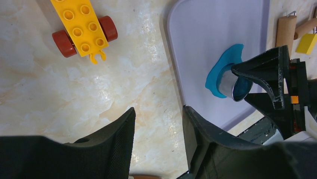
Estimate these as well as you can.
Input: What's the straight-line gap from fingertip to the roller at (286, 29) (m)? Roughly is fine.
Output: 0.36m
